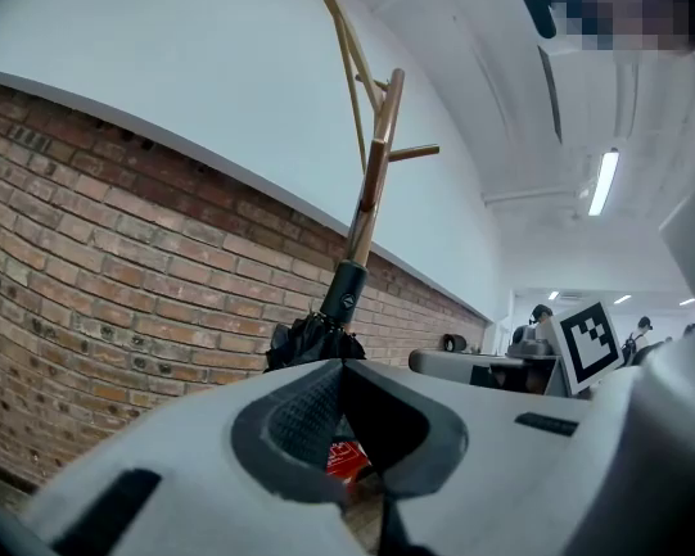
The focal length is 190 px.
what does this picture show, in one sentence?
A close-up gripper view of a black folded umbrella and a wooden stand beside a brick wall, in a white-ceilinged room with people in the background.
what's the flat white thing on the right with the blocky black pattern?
A fiducial marker board
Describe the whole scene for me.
A pale gripper with dark pads fills the bottom of the view, with a folded black umbrella and a wooden stand with pegs just beyond it. A brick wall with a white upper section runs along the left. On the right the room opens up, with a black-and-white marker board, people in the background and strip lights on the white ceiling.
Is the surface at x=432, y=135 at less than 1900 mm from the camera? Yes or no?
yes
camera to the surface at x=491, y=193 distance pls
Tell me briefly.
Roughly 1993 mm from the viewpoint.
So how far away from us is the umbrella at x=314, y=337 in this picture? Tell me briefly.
Approximately 158 mm.
